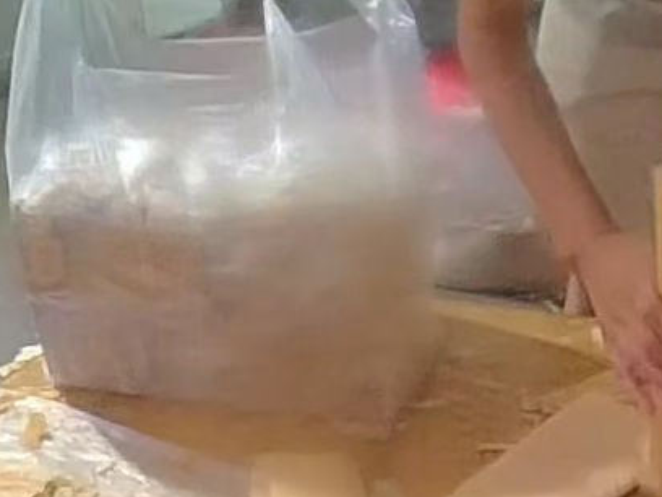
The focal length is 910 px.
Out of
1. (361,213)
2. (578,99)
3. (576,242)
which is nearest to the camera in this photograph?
(576,242)

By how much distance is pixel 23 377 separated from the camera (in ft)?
3.586

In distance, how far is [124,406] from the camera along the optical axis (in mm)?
1026

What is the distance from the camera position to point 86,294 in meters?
1.007

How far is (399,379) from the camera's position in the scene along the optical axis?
97.4cm

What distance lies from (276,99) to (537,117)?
9.85 inches

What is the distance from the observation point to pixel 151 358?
1014 millimetres

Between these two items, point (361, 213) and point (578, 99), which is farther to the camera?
point (578, 99)

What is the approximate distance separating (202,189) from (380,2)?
0.854 feet

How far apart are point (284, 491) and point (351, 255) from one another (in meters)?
0.247

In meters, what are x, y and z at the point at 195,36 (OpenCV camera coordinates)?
(-0.135, -0.210, 0.900)

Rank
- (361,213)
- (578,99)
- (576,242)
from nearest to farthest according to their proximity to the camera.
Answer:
(576,242), (361,213), (578,99)

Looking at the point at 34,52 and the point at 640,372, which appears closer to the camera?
the point at 640,372

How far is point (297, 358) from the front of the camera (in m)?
0.958

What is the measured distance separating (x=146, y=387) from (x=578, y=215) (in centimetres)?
50.0

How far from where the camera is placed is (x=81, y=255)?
3.251ft

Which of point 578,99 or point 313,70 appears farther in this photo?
point 578,99

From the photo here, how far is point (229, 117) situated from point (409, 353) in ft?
1.024

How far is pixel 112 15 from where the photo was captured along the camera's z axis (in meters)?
0.896

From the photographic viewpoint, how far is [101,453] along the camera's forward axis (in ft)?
3.142

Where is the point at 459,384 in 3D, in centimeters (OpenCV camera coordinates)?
(14.1, 15.0, 103.0)

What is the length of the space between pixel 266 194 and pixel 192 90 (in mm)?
127

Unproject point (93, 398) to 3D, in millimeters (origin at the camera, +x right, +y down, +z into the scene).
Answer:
(-277, 175, 1040)
